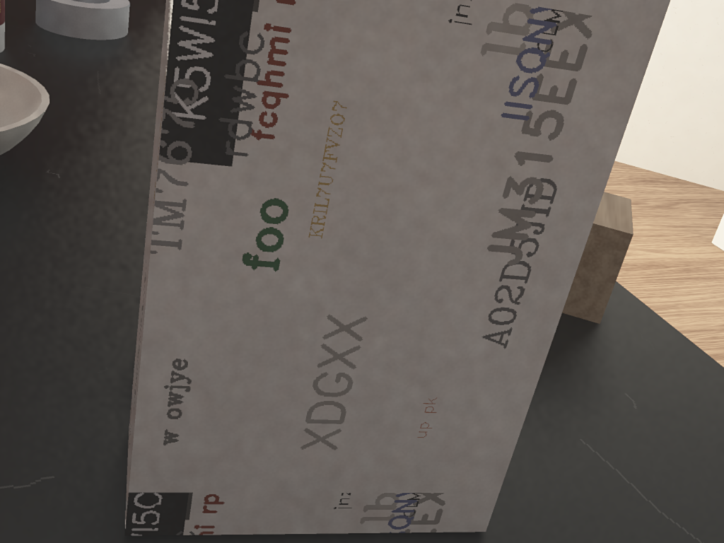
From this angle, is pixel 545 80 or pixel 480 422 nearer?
pixel 545 80

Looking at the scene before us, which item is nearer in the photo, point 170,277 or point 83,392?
point 170,277

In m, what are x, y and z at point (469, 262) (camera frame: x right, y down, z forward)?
(0.022, -0.002, 0.177)

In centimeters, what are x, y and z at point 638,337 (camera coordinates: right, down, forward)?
(10.4, 2.5, 32.7)

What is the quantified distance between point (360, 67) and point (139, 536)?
116 millimetres

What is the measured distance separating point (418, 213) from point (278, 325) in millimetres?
36

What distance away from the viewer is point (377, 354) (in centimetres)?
18.4

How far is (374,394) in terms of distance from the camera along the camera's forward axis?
189 mm

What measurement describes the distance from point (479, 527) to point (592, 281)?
136mm

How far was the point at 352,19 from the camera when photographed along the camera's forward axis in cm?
14.8

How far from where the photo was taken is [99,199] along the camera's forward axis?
0.342 m

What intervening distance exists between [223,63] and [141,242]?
0.182 m

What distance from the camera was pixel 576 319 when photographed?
33.0cm

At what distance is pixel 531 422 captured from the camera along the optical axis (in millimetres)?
265

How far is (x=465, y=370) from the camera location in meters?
0.191

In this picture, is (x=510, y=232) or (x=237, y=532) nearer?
(x=510, y=232)

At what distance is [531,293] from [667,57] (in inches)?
107.50

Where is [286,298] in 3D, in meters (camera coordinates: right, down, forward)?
(-0.015, 0.005, 0.173)

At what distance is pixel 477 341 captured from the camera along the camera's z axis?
188 mm

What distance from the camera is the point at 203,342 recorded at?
174 mm

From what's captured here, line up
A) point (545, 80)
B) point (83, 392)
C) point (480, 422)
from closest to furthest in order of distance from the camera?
1. point (545, 80)
2. point (480, 422)
3. point (83, 392)

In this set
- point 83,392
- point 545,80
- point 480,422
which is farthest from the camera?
point 83,392

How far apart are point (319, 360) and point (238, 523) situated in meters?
0.047
